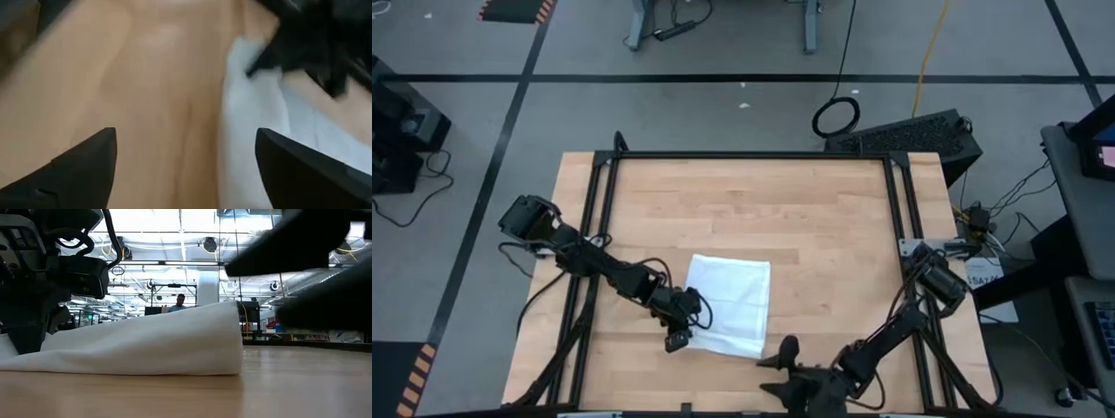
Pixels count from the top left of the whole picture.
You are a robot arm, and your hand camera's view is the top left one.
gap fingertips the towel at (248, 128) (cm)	14.0
